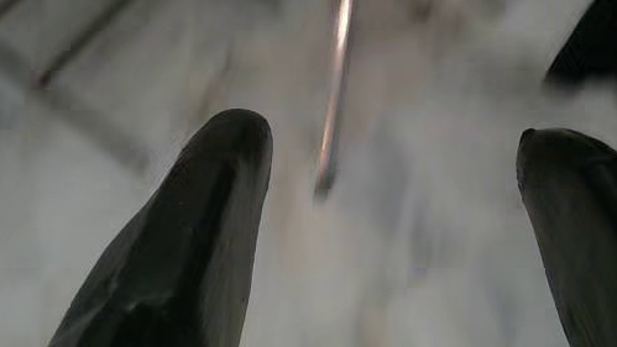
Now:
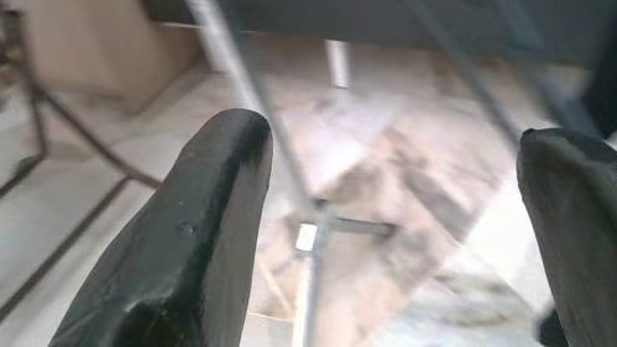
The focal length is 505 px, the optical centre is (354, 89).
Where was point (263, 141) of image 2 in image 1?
on the gripper
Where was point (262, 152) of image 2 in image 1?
on the gripper
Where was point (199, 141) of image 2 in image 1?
on the gripper
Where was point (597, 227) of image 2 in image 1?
on the gripper
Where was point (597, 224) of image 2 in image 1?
on the gripper
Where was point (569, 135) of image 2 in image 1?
on the gripper
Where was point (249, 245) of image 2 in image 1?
on the gripper
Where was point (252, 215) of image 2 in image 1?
on the gripper
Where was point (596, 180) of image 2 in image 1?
on the gripper
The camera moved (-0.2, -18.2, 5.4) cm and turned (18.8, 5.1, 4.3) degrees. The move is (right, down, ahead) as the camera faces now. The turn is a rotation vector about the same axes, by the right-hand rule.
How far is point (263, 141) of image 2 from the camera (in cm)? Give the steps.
Same point in image 1: it moves with the camera, so can't triangulate
Depth ≈ 9.6 cm
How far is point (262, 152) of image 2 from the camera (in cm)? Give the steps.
Same point in image 1: it moves with the camera, so can't triangulate
Depth ≈ 9.6 cm
